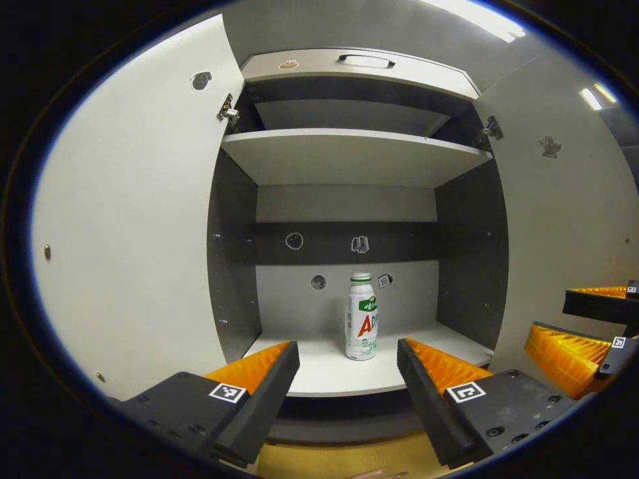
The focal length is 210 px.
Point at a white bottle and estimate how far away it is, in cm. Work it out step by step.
Position in the image: (362, 320)
Edge pixels: (345, 316), (379, 317)
Apparent span = sqrt((379 - 345)**2 + (317 - 316)**2) = 34 px
Physical span ~ 6.5 cm
Distance from the camera = focal length * physical span / apparent span = 210 * 6.5 / 34 = 40.1 cm
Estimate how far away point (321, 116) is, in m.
0.434
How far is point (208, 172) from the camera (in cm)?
23.0
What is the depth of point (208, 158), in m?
0.220
